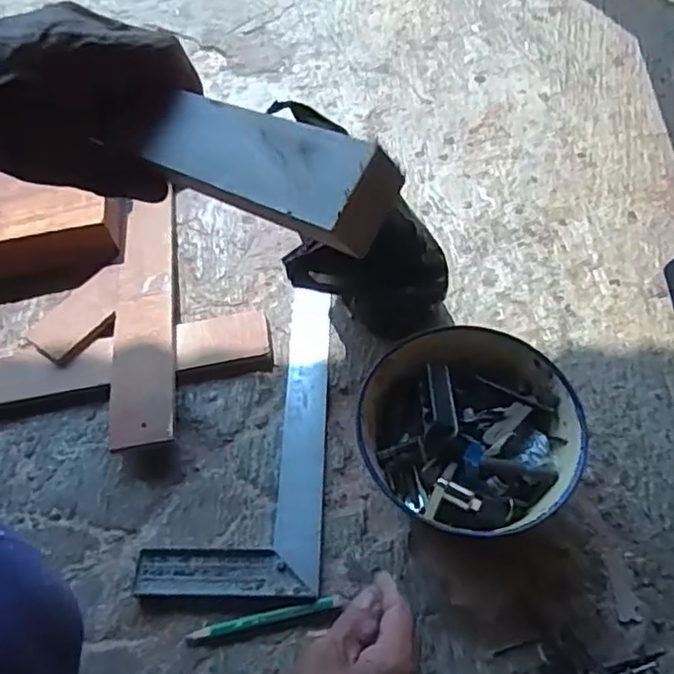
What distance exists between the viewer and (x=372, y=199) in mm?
253

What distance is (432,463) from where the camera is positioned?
0.539 meters

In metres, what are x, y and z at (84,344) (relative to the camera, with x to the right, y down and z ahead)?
(-0.270, 0.008, 0.691)

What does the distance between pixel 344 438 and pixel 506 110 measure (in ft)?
1.787

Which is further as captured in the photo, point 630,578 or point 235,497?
point 235,497

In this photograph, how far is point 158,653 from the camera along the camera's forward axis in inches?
20.73

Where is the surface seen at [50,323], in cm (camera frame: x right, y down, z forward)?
(-31.6, -1.5, 71.3)

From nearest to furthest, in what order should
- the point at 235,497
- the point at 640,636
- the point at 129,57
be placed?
1. the point at 129,57
2. the point at 640,636
3. the point at 235,497

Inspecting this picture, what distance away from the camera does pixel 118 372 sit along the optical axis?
66.8 cm

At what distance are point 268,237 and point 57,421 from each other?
0.316 metres

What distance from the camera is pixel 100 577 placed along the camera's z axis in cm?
56.7

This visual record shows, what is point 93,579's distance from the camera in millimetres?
568

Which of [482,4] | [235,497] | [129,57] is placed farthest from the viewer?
[482,4]

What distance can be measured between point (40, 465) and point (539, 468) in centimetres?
46.9

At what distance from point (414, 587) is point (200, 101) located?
0.421 m

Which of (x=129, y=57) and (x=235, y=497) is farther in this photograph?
(x=235, y=497)

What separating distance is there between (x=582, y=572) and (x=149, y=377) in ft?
1.439

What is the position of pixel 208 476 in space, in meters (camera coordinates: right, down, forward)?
(-0.122, 0.133, 0.614)

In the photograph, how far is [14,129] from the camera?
31.5cm

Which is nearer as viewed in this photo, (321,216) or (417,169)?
(321,216)

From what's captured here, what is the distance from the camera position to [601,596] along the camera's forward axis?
53.2 cm

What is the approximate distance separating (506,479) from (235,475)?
0.249 meters

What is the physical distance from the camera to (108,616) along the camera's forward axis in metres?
0.549
